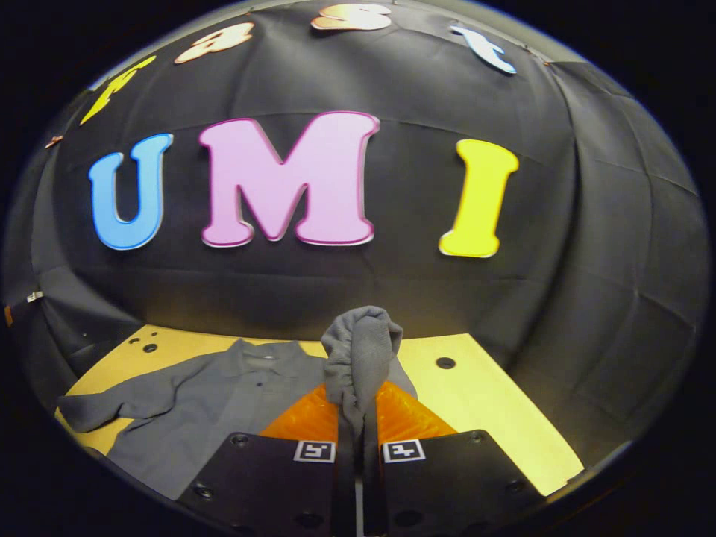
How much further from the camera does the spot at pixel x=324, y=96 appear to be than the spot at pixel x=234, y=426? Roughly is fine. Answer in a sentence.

The offset in depth of the spot at pixel x=324, y=96 relative to the spot at pixel x=234, y=426 is 2 in.

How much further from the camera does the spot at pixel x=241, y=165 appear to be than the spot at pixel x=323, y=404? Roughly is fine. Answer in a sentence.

The offset in depth of the spot at pixel x=241, y=165 relative to the spot at pixel x=323, y=404 is 11 in.

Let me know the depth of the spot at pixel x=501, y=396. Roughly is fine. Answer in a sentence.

The depth of the spot at pixel x=501, y=396 is 15 in.

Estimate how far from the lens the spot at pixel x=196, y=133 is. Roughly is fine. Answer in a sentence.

Relative to the camera, the spot at pixel x=196, y=133 sits at a depth of 13 in.

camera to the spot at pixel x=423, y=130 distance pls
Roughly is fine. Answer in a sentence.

Measured from the camera, the spot at pixel x=423, y=130 is 16 in away.

